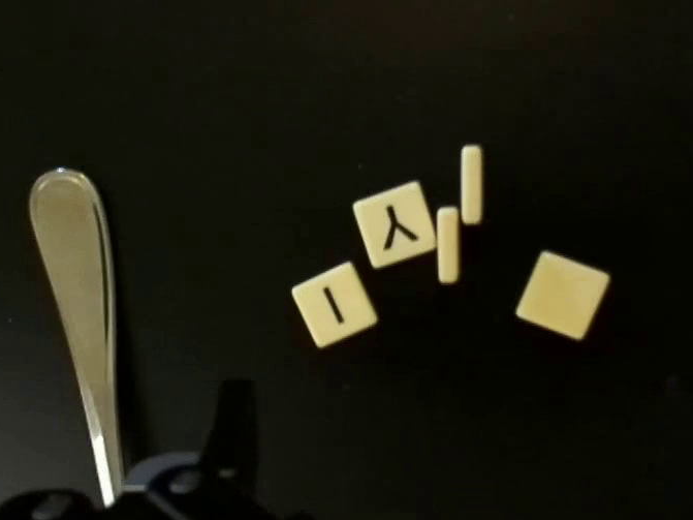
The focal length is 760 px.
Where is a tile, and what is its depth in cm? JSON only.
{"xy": [392, 214], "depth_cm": 20.3}
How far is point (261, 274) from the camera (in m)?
0.216
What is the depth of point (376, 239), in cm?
20.5
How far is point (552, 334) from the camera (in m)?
0.204
